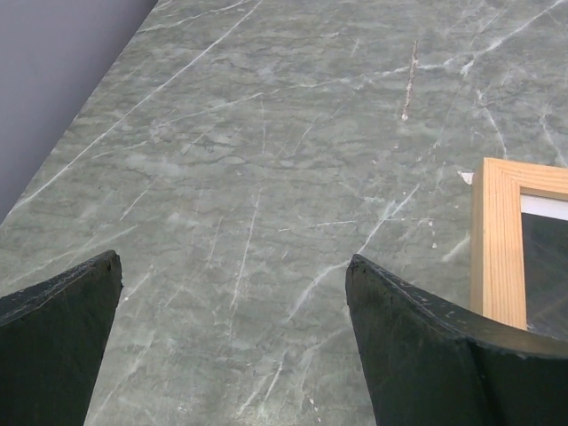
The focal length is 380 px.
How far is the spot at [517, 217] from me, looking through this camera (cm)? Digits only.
23.6

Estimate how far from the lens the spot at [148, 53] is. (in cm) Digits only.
37.0

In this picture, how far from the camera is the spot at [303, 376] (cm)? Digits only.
20.8

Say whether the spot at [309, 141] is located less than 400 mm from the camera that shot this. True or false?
true

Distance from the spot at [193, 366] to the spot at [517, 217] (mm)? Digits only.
207

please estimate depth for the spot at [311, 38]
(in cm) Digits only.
36.8

